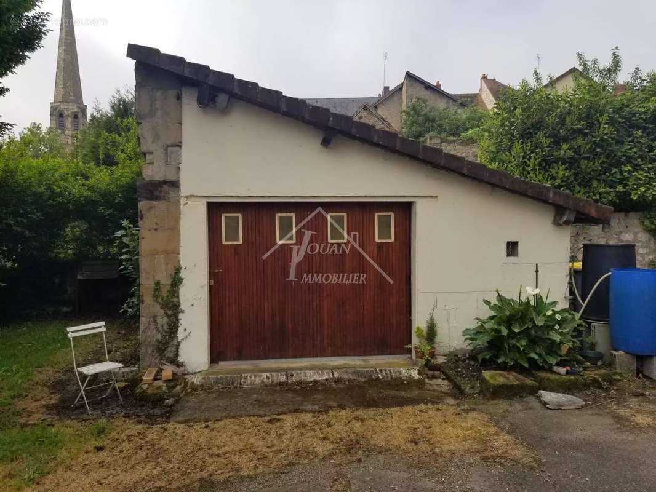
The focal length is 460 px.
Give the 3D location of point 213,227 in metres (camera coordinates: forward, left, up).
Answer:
(5.77, 1.45, 0.24)

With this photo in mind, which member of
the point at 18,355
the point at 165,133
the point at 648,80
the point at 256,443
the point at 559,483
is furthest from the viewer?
the point at 648,80

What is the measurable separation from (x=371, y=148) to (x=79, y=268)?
745cm

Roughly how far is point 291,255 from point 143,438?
2722mm

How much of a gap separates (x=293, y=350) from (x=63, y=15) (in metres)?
47.0

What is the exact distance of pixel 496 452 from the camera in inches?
146

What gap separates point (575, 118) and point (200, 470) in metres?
8.77

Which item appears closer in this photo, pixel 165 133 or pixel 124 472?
pixel 124 472

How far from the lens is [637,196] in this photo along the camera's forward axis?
838 centimetres

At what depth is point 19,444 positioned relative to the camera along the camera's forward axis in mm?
3906

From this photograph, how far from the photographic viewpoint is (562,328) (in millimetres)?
5445

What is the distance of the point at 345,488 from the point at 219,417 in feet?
5.73

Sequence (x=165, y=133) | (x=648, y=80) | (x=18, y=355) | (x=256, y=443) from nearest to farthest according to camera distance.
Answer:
(x=256, y=443)
(x=165, y=133)
(x=18, y=355)
(x=648, y=80)

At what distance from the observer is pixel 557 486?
325 centimetres

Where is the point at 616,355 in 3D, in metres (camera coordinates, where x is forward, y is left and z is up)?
(5.45, -3.45, -1.31)

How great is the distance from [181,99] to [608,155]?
25.6 ft

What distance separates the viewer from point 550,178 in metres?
8.86

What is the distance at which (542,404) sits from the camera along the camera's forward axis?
4688 millimetres

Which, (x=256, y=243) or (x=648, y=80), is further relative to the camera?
(x=648, y=80)

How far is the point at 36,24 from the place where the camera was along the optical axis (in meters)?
8.12

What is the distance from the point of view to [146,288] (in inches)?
216

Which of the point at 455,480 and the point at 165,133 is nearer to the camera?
the point at 455,480

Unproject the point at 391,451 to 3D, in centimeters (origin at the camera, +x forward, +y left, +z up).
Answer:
(376, -53, -170)
